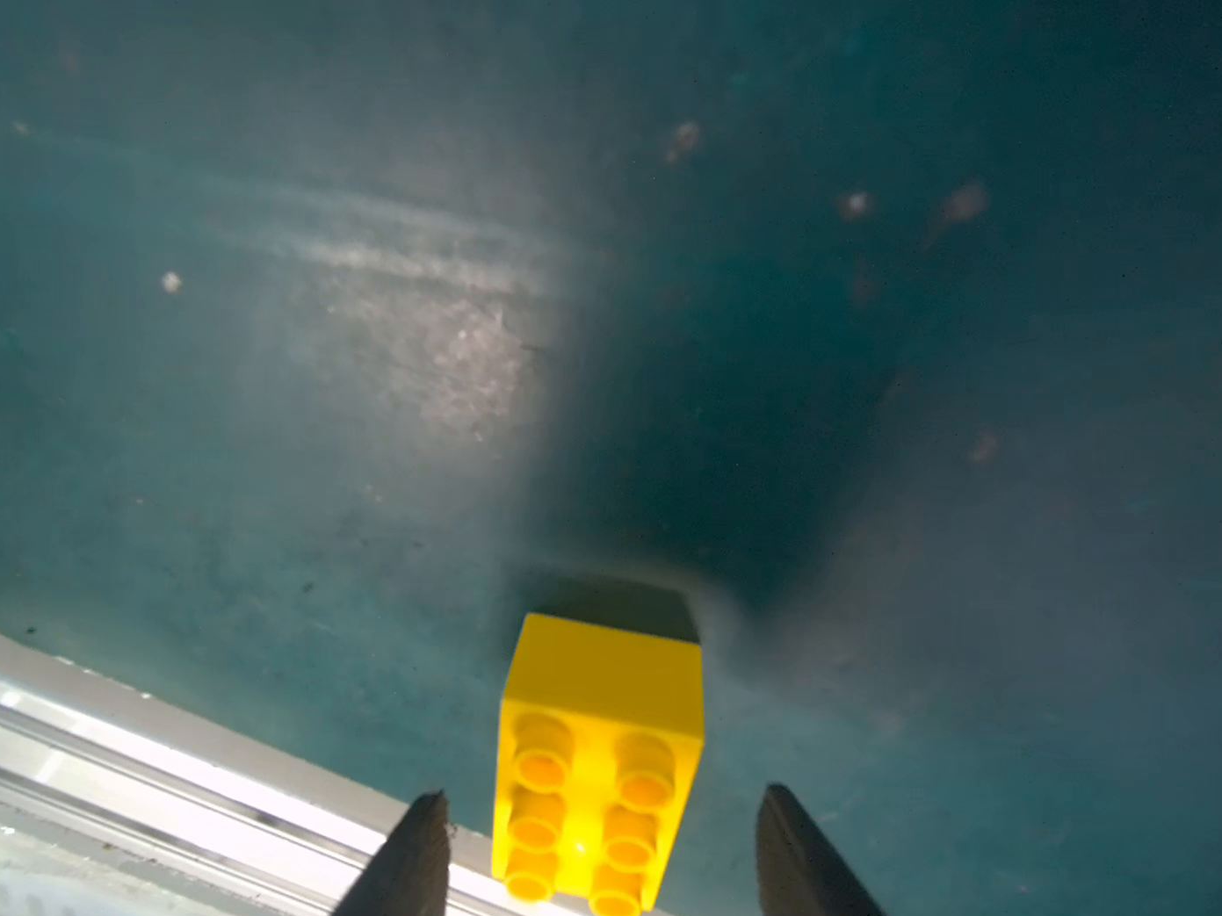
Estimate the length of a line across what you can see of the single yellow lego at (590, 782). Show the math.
Actual size ≈ 4.9 cm
Endpoints: (569, 893), (620, 631)
Apparent size = √((620 - 569)² + (893 - 631)²) = 267 px
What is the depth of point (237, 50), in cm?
7.1
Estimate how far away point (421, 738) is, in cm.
13.0
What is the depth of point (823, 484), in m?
0.089
